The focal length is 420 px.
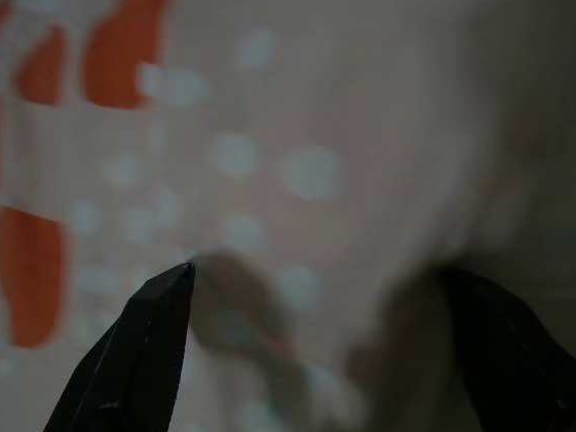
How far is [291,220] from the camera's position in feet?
0.32

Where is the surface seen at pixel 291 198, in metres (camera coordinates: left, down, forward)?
(-0.001, -0.004, 0.097)

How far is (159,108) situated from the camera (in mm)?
114

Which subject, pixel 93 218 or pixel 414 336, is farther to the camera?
pixel 93 218

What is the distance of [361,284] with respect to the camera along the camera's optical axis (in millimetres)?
98

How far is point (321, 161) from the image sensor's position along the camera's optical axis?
0.09 meters

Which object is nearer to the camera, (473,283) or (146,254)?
(473,283)

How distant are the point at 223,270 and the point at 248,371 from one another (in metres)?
0.03

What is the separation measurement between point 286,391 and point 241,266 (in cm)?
3.7

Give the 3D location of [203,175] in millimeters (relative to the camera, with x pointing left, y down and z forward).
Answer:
(22, -11, 110)

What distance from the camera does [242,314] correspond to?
4.35 inches

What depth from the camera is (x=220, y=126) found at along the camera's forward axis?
0.345 ft

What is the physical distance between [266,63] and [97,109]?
61 millimetres

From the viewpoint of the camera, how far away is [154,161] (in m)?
0.12

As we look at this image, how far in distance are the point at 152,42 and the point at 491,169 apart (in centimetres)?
9.1

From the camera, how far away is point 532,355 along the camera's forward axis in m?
0.07

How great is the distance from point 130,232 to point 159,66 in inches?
1.94

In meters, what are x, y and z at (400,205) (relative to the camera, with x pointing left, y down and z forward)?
(-0.025, -0.002, 0.092)

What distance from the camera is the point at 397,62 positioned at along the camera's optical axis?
83 millimetres
